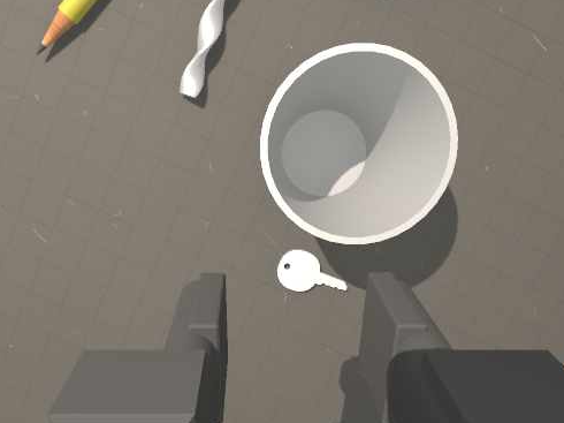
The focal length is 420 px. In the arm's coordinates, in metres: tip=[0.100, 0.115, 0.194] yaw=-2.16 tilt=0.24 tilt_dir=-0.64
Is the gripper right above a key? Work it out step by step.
Key: at (304, 272)
Spot straight below the gripper: (266, 226)
Offset right in the image ≈ 0.023 m
Offset up in the image ≈ -0.028 m
Image right, in the arm's axes = (cos(yaw), sin(yaw)) = (cos(-2.16), sin(-2.16)) = (-0.556, -0.831)
Image up, in the arm's axes = (-sin(yaw), cos(yaw)) = (0.831, -0.556)
Move = offset right * image right + offset up * image up = 0.023 * (-0.556, -0.831) + (-0.028) * (0.831, -0.556) = (-0.036, -0.004) m
New position = tip + move = (0.100, 0.115) + (-0.036, -0.004) = (0.064, 0.111) m
Distance to move = sqrt((-0.036)^2 + (-0.004)^2) = 0.036 m
Lined up (within 0.02 m)? 0.036 >= 0.02, so no
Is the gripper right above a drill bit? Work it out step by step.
Drill bit: at (211, 24)
Spot straight below the gripper: (266, 226)
Offset right in the image ≈ -0.031 m
Offset up in the image ≈ 0.114 m
Image right, in the arm's axes = (cos(yaw), sin(yaw)) = (cos(-2.16), sin(-2.16)) = (-0.556, -0.831)
Image up, in the arm's axes = (-sin(yaw), cos(yaw)) = (0.831, -0.556)
Move = offset right * image right + offset up * image up = -0.031 * (-0.556, -0.831) + 0.114 * (0.831, -0.556) = (0.112, -0.038) m
New position = tip + move = (0.100, 0.115) + (0.112, -0.038) = (0.212, 0.077) m
Distance to move = sqrt(0.112^2 + (-0.038)^2) = 0.118 m
Lined up (within 0.02 m)? 0.118 >= 0.02, so no
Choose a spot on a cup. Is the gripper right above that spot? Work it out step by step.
Cup: at (358, 143)
Spot straight below the gripper: (266, 226)
Offset right in the image ≈ 0.055 m
Offset up in the image ≈ 0.050 m
Image right, in the arm's axes = (cos(yaw), sin(yaw)) = (cos(-2.16), sin(-2.16)) = (-0.556, -0.831)
Image up, in the arm's axes = (-sin(yaw), cos(yaw)) = (0.831, -0.556)
Move = offset right * image right + offset up * image up = 0.055 * (-0.556, -0.831) + 0.050 * (0.831, -0.556) = (0.011, -0.074) m
New position = tip + move = (0.100, 0.115) + (0.011, -0.074) = (0.111, 0.041) m
Distance to move = sqrt(0.011^2 + (-0.074)^2) = 0.075 m
Lined up (within 0.02 m)? 0.075 >= 0.02, so no
